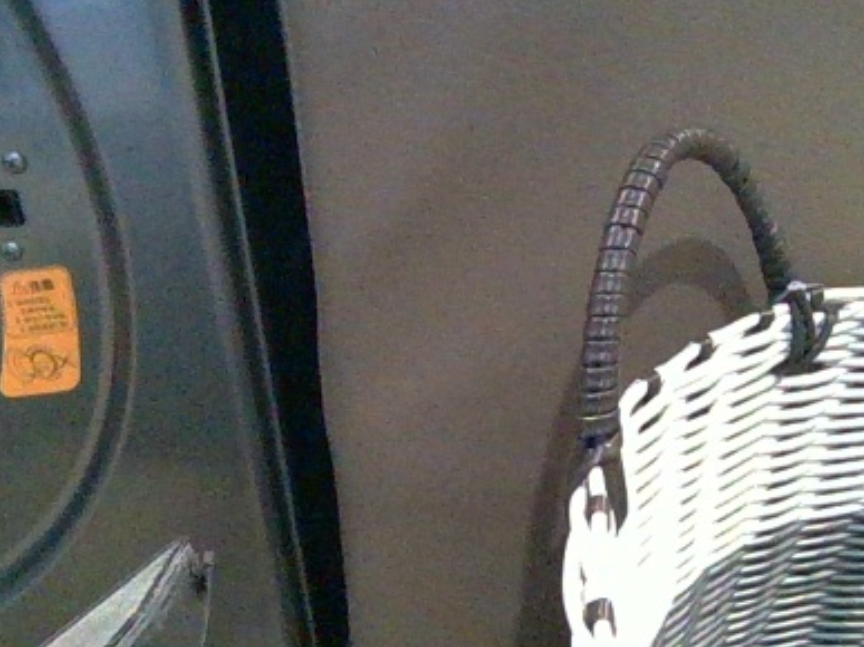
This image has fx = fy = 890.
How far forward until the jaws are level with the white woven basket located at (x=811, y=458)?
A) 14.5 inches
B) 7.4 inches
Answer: B)
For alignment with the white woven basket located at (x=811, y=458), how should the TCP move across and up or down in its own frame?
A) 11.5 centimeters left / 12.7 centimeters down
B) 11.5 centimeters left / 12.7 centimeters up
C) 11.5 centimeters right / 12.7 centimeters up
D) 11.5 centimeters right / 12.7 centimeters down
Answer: D)
